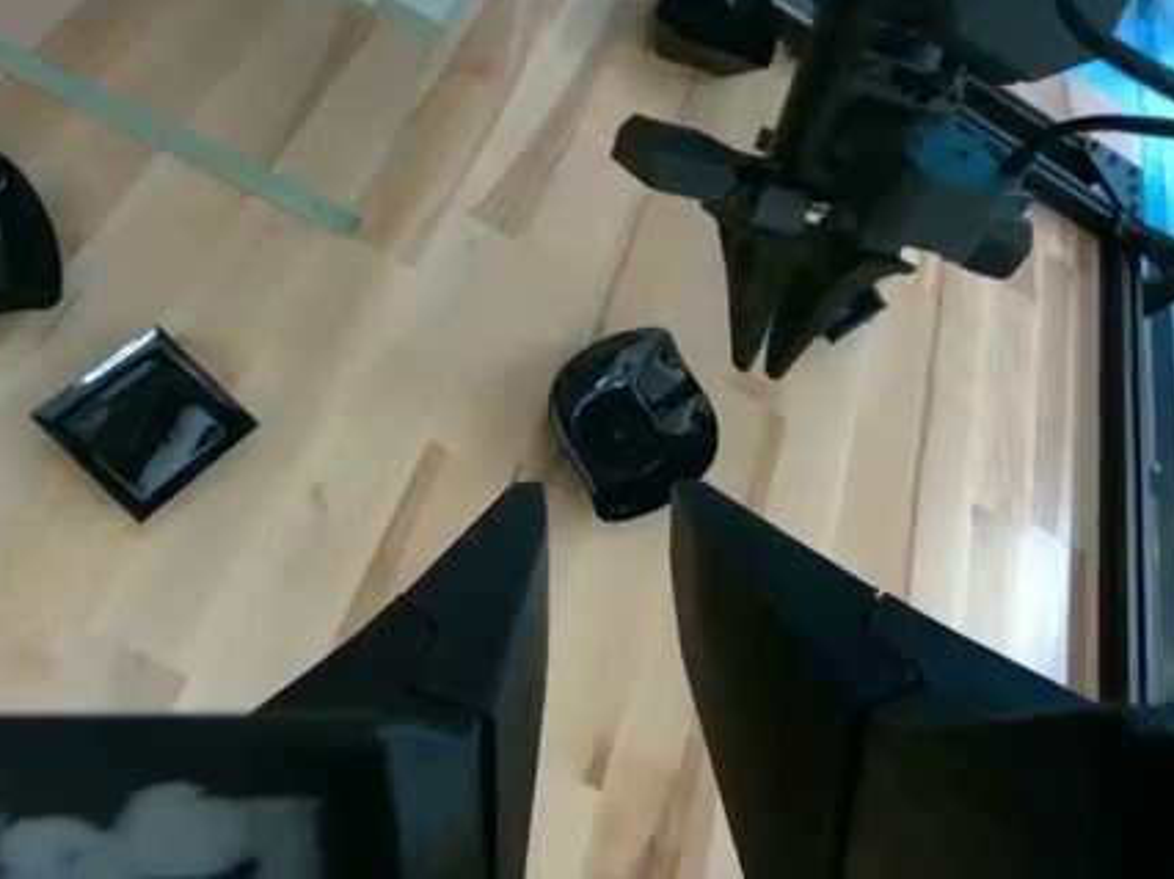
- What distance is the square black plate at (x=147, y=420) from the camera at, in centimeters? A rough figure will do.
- Looks like 37 centimeters.
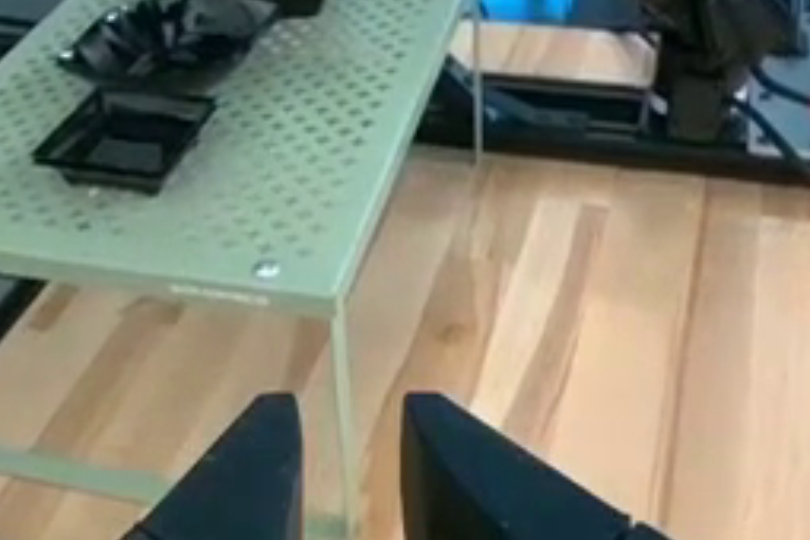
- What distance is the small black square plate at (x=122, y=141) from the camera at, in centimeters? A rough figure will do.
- Looks like 45 centimeters.
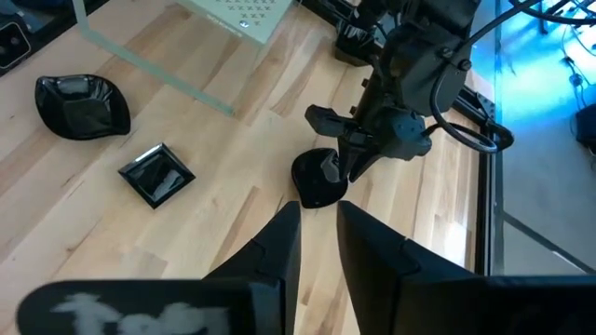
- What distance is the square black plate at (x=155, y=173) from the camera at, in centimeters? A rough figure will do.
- Looks like 36 centimeters.
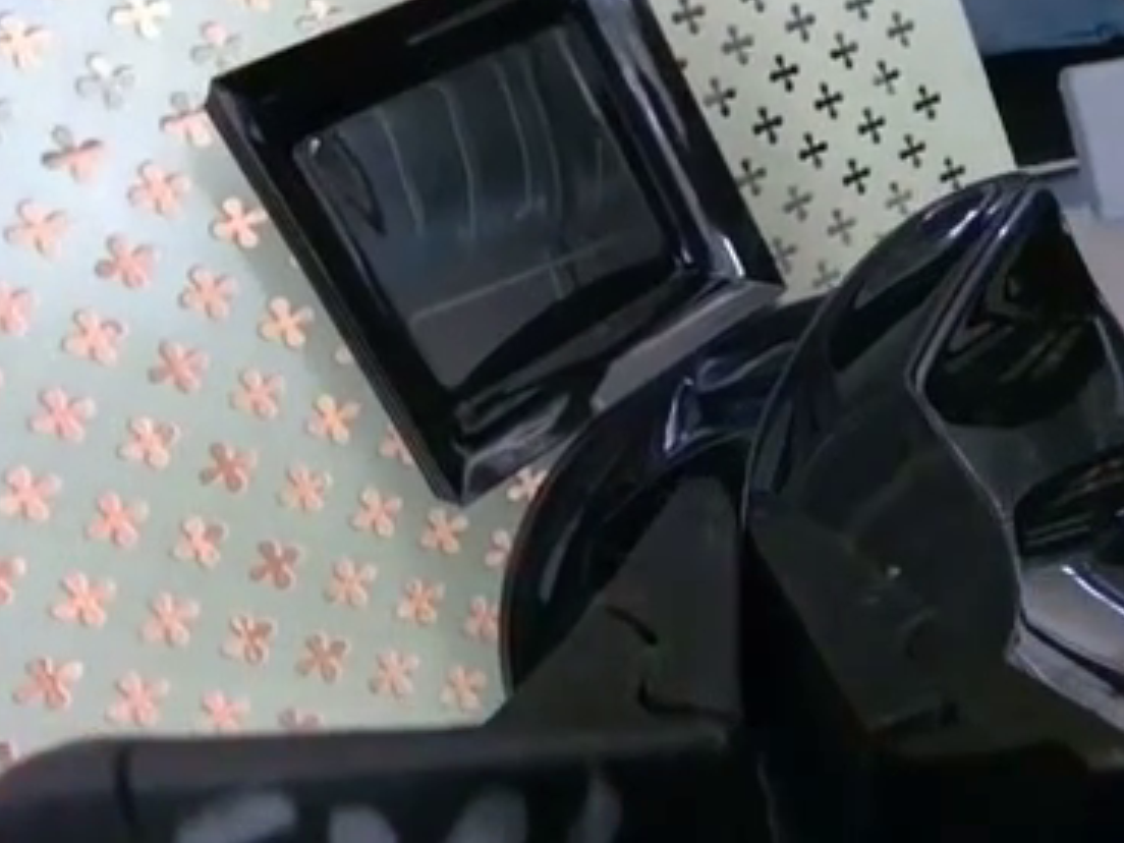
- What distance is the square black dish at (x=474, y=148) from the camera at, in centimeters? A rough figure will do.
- Looks like 14 centimeters.
